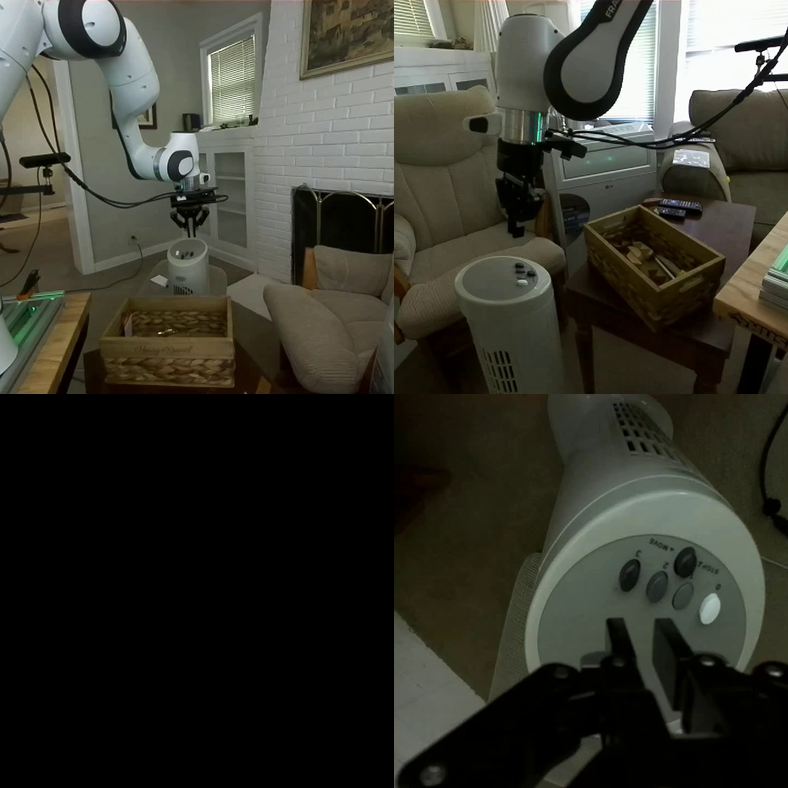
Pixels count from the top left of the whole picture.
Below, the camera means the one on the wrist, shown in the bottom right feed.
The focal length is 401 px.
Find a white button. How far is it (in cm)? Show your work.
Pixel: (709, 609)
Edges: (703, 623), (717, 594)
Span in the image = √((717 − 703)² + (623 − 594)²) = 32 px
Real span ≈ 1.9 cm
Distance = focal length × real span ÷ span in the image = 401 × 1.9 ÷ 32 = 23.8 cm
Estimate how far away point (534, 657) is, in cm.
24.7
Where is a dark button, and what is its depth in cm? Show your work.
Pixel: (630, 575)
Edges: (626, 591), (632, 559)
Span in the image = √((632 − 626)² + (591 − 559)²) = 33 px
Real span ≈ 1.8 cm
Distance = focal length × real span ÷ span in the image = 401 × 1.8 ÷ 33 = 21.9 cm
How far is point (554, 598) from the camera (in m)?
0.236
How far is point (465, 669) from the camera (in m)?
1.232
